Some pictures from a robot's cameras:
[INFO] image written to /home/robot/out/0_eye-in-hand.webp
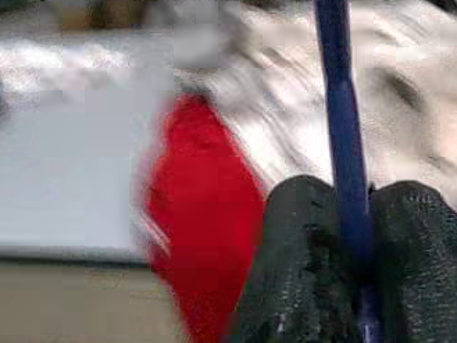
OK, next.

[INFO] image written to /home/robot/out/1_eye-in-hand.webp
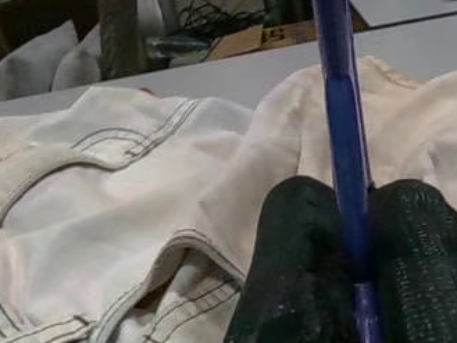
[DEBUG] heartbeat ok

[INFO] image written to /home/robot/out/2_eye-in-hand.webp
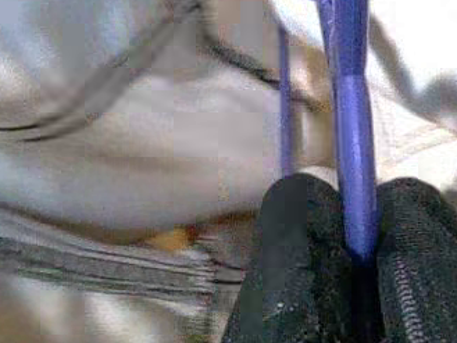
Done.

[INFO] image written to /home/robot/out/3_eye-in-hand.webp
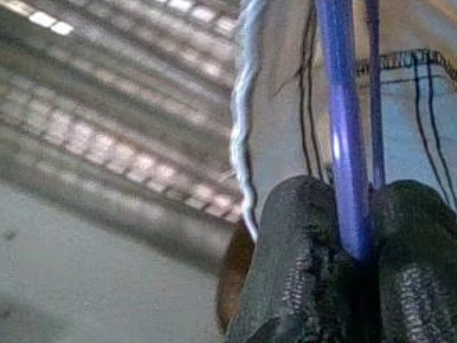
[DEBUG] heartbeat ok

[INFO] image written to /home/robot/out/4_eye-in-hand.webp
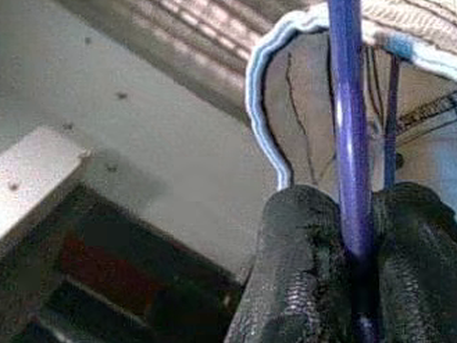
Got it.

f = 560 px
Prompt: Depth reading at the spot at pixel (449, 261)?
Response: About 6.8 cm.

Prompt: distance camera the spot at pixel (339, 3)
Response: About 7.2 cm.

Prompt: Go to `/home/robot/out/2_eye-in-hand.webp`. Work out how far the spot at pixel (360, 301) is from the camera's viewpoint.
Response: About 7.1 cm.

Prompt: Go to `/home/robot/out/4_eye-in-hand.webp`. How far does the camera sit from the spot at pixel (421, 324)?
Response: About 5.9 cm.

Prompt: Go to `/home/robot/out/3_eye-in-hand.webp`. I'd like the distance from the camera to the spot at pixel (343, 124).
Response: About 7.7 cm.

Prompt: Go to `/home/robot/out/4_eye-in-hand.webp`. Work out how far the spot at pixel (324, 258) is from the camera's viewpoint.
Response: About 7.1 cm.

